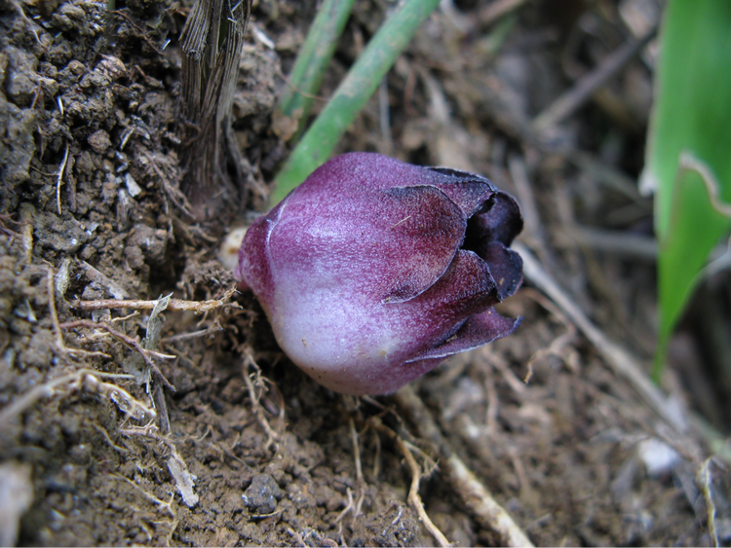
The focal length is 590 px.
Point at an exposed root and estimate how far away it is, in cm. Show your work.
Location: (152, 304)
Opposite edges: (72, 306), (236, 304)
Size in pixels = √((236 − 72)² + (306 − 304)²) = 164 px
Real size ≈ 1.5 cm
Distance = focal length × real size ÷ size in pixels = 590 × 1.5 ÷ 164 = 5.4 cm
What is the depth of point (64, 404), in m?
0.043
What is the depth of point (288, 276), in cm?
5.4
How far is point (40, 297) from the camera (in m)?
0.046
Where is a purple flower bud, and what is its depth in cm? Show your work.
Location: (382, 270)
Opposite edges: (244, 285), (520, 229)
Size in pixels = √((520 − 244)² + (285 − 229)²) = 282 px
Real size ≈ 2.5 cm
Distance = focal length × real size ÷ size in pixels = 590 × 2.5 ÷ 282 = 5.2 cm
